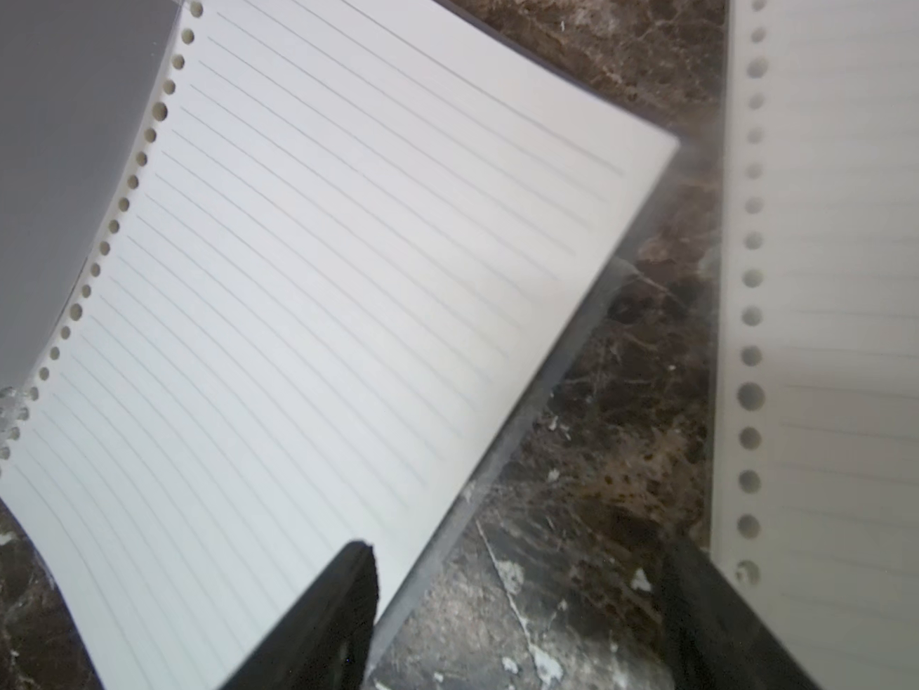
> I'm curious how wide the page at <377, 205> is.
26.1 cm
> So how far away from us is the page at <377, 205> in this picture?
16.5 cm
